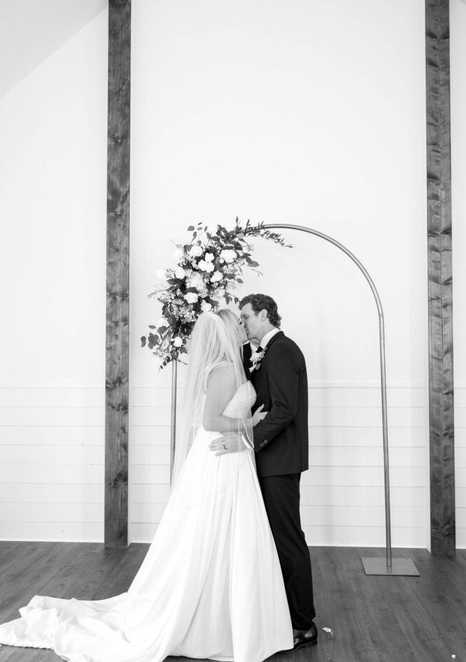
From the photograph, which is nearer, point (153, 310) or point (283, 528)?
point (283, 528)

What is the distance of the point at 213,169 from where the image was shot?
471 centimetres

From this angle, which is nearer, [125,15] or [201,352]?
[201,352]

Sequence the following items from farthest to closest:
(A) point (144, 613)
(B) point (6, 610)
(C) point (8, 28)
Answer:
(C) point (8, 28), (B) point (6, 610), (A) point (144, 613)

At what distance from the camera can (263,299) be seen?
3.28 meters

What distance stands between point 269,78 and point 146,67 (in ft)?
3.28

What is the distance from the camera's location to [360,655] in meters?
2.77

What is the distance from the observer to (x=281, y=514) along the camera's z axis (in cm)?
294

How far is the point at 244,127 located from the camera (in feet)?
15.5

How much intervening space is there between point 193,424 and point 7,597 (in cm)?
167

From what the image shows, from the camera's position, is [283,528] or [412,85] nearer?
[283,528]

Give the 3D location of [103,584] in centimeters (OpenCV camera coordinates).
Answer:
(-81, 159, 367)

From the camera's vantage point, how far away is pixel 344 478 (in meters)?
4.54

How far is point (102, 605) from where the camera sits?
10.1 feet

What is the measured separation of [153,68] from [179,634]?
4101 mm

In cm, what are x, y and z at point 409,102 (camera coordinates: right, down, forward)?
(138, -179, 464)

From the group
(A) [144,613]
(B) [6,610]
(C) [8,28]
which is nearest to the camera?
(A) [144,613]

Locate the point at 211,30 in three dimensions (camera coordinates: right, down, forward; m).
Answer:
(-0.17, -2.43, 4.77)

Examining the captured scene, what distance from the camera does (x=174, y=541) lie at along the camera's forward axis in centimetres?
281

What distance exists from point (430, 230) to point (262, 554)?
2.85 metres

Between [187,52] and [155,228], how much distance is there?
4.76ft

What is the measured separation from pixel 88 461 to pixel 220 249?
210 centimetres

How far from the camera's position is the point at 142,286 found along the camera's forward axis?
469 centimetres
